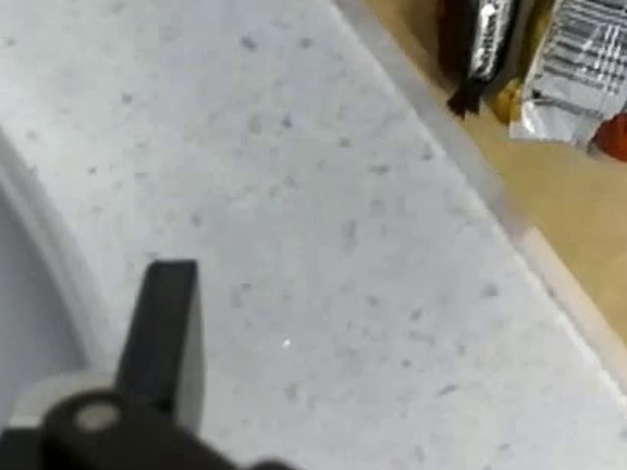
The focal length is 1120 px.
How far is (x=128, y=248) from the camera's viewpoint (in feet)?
0.747

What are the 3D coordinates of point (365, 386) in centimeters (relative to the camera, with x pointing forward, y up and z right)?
(22.8, -3.0, 1.0)

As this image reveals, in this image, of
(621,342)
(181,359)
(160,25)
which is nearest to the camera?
(181,359)

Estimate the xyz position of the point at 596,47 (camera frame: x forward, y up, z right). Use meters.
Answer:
(0.318, 0.053, 0.080)

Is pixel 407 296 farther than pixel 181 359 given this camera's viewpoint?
Yes

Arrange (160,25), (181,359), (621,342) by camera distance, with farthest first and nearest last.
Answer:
(621,342)
(160,25)
(181,359)

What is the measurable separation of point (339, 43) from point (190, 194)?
4.3 cm

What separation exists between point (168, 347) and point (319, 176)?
0.090 metres

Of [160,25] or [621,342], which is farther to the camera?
[621,342]

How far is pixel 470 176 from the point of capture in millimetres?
216

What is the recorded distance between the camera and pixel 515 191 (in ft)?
1.204

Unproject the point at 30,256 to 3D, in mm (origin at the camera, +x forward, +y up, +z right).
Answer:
(217, -4, -55)

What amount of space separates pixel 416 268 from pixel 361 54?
4.3 cm

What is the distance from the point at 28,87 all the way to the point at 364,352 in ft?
0.279

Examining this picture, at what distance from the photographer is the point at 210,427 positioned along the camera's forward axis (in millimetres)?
236

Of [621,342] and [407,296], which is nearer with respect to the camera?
[407,296]

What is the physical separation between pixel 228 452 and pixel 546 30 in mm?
158

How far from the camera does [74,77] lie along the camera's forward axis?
219 mm

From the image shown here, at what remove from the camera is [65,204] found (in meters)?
0.227

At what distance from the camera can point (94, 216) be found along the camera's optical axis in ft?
0.744

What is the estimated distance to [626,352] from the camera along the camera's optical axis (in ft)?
1.234

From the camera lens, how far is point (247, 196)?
0.220 meters
